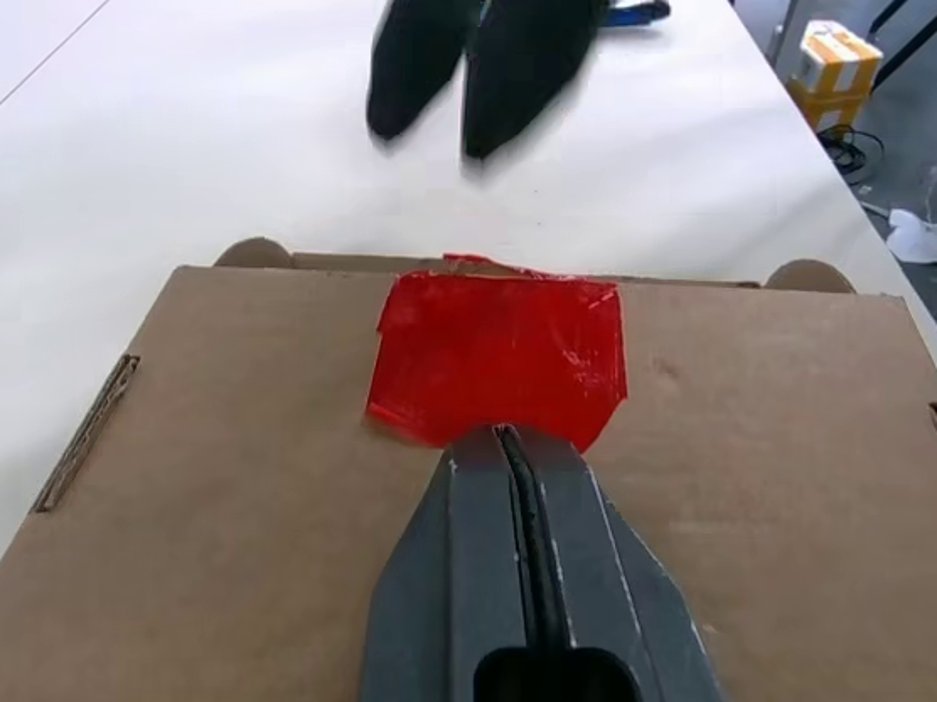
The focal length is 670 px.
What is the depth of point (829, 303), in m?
0.127
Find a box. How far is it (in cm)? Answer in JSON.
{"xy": [162, 630], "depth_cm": 9.2}
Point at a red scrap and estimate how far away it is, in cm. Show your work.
Location: (477, 352)
Edges: (378, 357), (624, 366)
Span in the image = sqrt((624 - 378)**2 + (366 - 357)**2) = 246 px
Physical span ~ 4.2 cm
Distance from the camera = focal length * physical span / span in the image = 670 * 4.2 / 246 = 11.4 cm
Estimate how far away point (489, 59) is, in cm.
13.3
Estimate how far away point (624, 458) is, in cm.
10.7
